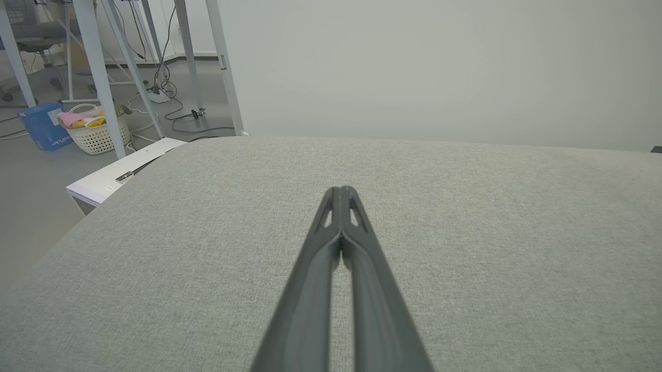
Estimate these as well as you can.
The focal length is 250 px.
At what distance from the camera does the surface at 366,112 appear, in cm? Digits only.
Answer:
67.5
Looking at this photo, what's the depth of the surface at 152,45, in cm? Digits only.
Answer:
230.2
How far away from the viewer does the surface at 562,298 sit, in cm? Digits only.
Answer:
20.8
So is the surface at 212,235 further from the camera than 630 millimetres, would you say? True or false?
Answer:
False
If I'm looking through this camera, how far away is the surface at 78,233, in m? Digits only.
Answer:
0.290
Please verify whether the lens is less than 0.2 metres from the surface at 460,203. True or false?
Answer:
False
